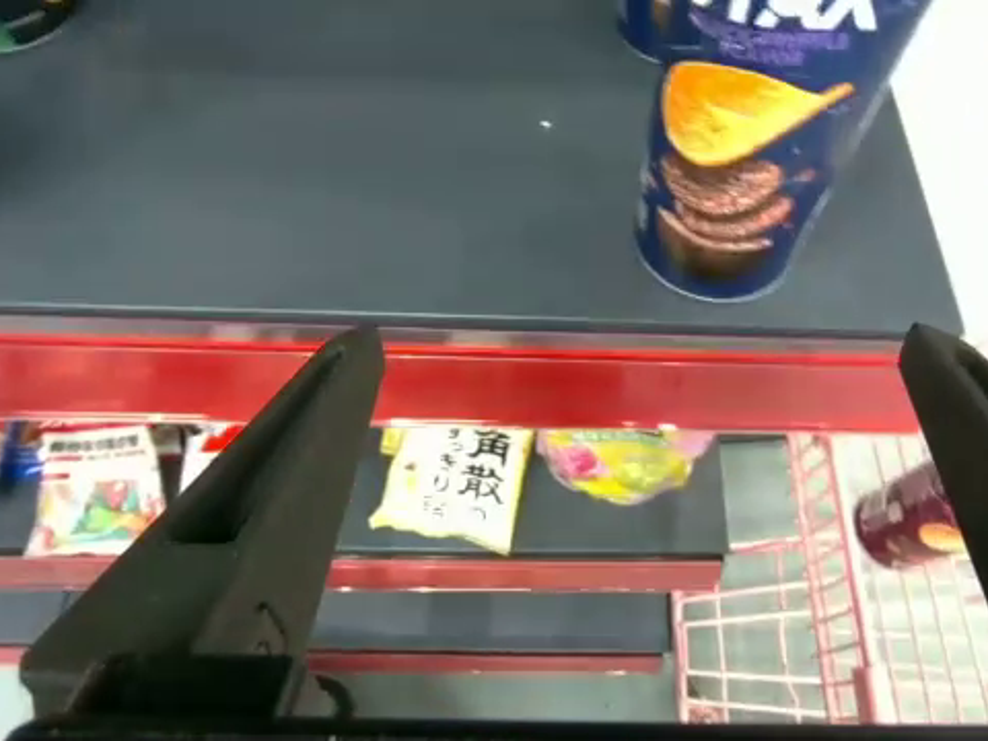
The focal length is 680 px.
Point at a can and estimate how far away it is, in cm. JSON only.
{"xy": [779, 64], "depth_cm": 17.0}
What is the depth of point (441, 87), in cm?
31.8
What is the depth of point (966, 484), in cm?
10.4
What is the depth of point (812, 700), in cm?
101.4
